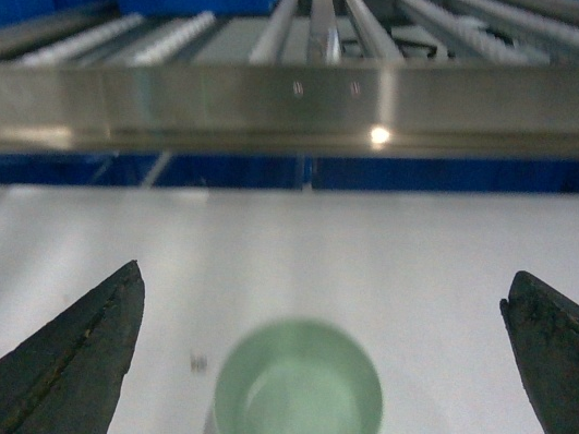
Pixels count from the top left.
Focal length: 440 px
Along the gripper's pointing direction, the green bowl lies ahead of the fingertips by 14.8 centimetres.
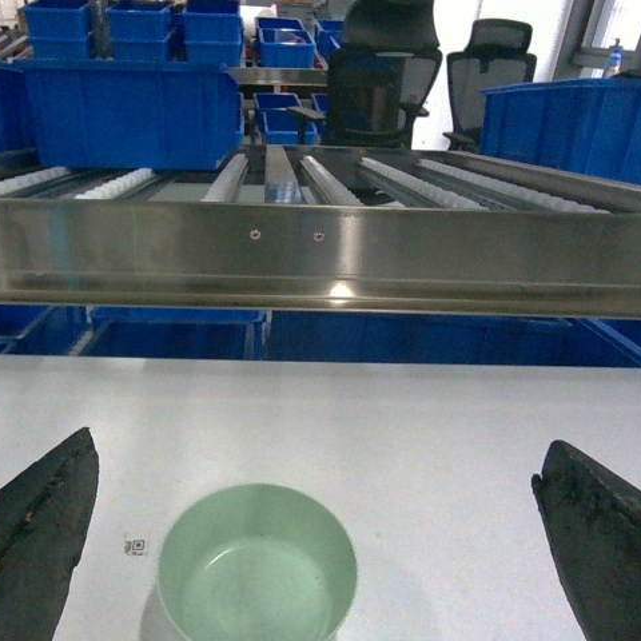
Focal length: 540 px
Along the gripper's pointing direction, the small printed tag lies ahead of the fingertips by 17.1 centimetres.
